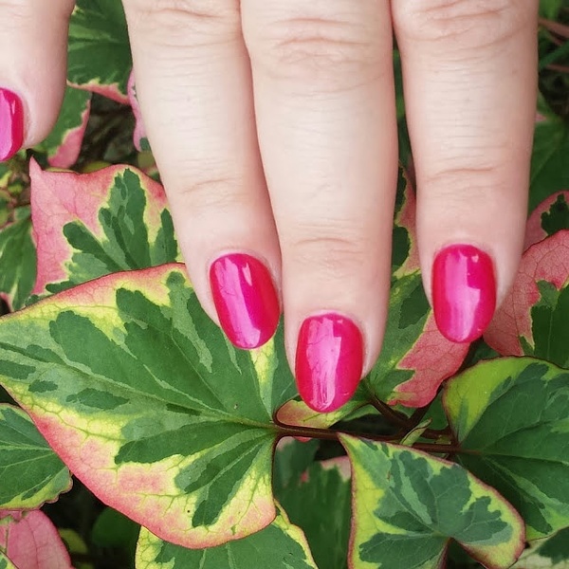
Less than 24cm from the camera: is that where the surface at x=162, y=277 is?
yes
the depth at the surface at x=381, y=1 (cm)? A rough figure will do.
14cm
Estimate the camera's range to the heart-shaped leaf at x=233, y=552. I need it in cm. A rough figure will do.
15cm
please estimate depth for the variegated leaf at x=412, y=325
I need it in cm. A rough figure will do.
15cm
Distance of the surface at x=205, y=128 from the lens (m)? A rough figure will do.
0.15m
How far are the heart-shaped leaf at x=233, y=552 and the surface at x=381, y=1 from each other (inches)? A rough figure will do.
3in
